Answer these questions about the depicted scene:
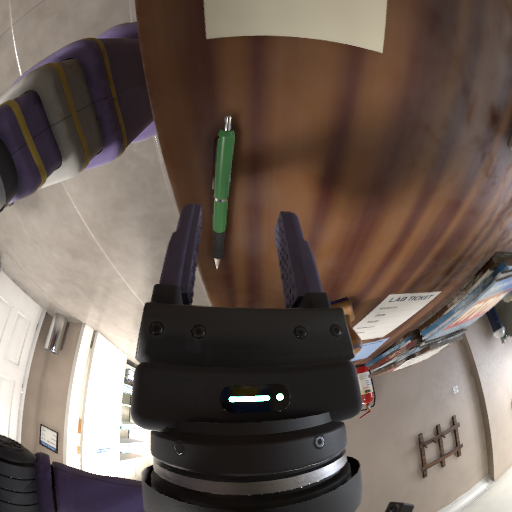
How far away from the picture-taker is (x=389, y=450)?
128.7 centimetres

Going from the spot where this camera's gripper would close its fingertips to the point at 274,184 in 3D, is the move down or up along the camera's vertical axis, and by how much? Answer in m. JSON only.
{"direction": "up", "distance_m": 0.030}

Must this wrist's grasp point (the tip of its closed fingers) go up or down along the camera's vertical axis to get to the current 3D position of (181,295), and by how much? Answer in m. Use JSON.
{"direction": "down", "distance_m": 0.037}

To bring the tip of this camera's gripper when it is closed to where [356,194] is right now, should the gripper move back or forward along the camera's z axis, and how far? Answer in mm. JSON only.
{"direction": "forward", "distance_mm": 38}

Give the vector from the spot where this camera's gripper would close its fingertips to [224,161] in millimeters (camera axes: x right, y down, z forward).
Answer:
(-10, -36, 2)

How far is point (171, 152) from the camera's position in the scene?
13.1 centimetres

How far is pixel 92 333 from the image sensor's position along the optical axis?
225.5 cm

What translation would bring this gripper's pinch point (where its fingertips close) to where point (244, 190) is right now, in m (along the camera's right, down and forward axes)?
(0.001, -0.026, 0.032)

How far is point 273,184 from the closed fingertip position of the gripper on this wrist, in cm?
4.7

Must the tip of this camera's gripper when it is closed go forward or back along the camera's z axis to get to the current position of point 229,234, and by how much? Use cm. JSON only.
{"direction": "forward", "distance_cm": 6.4}

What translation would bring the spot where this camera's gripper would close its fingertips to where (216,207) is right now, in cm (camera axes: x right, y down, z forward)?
(-1.9, -1.3, 3.1)

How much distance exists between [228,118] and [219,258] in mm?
121

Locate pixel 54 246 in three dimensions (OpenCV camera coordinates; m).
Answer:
(-1.421, -0.067, 1.170)

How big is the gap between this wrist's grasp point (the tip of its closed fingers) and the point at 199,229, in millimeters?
26

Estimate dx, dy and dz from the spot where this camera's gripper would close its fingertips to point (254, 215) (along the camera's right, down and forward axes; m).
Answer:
(0.008, -0.010, 0.050)

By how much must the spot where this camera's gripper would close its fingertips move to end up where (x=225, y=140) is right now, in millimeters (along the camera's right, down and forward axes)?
(-9, -45, -8)

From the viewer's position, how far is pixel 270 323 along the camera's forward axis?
0.228 ft

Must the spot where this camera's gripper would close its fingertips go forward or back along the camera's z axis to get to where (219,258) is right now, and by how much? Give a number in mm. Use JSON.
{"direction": "forward", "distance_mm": 74}
